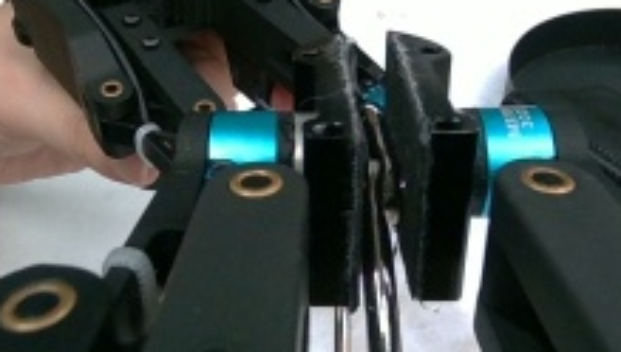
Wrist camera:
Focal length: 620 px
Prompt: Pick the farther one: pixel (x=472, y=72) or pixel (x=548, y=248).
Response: Pixel (x=472, y=72).

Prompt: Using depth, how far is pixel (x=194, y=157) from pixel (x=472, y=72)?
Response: It comes to 0.340 metres.

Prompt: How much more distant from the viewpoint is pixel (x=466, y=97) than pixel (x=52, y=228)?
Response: 0.057 metres, approximately.

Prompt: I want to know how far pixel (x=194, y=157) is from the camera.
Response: Roughly 0.092 metres from the viewpoint.

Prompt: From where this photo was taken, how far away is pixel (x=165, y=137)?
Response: The depth is 0.142 metres.

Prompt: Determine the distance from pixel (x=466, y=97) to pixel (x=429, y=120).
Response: Just about 0.310 metres.

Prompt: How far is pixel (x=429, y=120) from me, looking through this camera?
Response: I'd say 0.086 metres.

